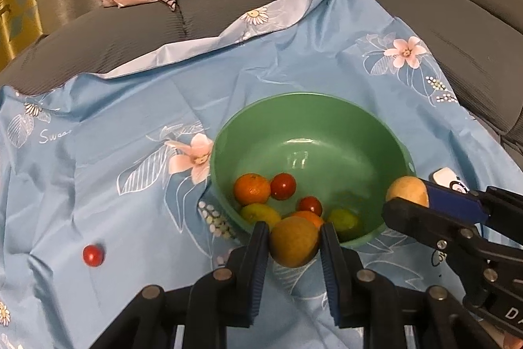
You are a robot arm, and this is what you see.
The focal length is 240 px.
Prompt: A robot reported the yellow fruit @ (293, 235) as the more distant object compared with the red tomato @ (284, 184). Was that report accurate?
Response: No.

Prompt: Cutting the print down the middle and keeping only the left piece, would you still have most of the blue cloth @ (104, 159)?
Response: Yes.

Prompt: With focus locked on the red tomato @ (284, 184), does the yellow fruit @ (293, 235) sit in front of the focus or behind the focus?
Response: In front of the focus.

